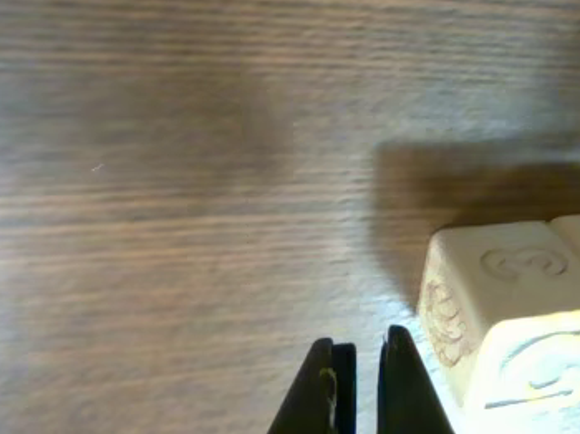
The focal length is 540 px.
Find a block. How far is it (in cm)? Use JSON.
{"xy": [521, 315], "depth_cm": 10.2}
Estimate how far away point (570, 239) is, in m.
0.124
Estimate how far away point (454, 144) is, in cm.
11.4
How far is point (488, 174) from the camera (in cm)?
11.9
